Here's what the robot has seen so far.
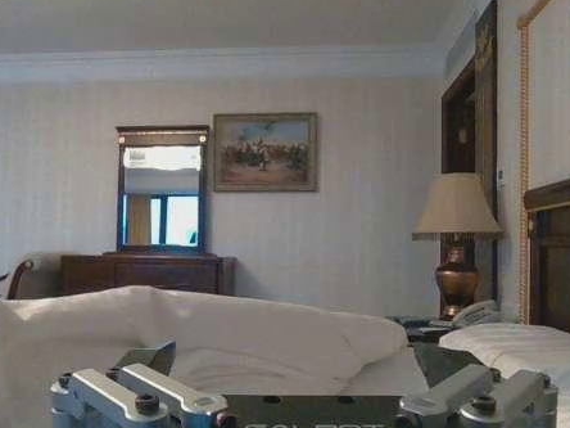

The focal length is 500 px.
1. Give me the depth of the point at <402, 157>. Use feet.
12.2ft.
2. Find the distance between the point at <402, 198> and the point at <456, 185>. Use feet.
4.3ft.
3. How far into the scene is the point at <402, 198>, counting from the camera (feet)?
12.1ft.
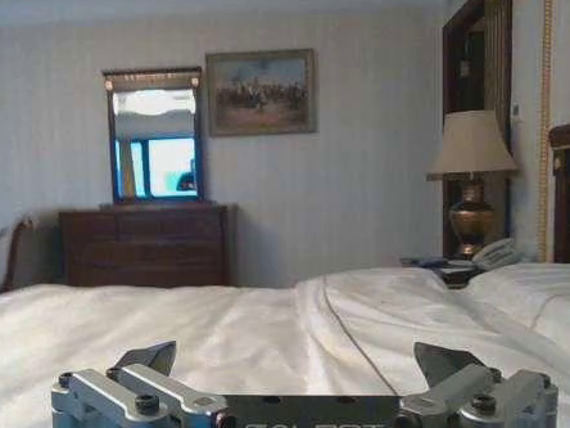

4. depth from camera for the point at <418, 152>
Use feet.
12.0ft.
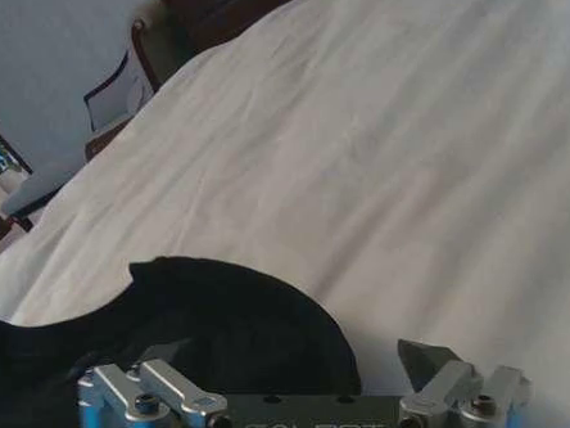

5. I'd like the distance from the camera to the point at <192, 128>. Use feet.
2.6ft.
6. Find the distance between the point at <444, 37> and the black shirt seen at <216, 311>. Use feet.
1.2ft.
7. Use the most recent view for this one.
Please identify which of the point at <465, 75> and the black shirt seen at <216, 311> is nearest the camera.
The black shirt seen at <216, 311>.
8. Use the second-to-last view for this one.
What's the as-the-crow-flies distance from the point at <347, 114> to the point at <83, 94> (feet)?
6.3ft.
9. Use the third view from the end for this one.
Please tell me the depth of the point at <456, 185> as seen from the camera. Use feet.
7.8ft.
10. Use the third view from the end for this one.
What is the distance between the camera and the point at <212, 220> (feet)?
12.4ft.
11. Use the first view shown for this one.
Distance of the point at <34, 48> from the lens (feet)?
12.4ft.
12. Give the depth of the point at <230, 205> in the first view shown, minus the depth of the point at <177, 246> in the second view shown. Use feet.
1.7ft.
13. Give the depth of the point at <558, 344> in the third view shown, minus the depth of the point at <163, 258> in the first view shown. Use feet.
-10.2ft.
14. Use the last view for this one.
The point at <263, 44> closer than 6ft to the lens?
Yes.
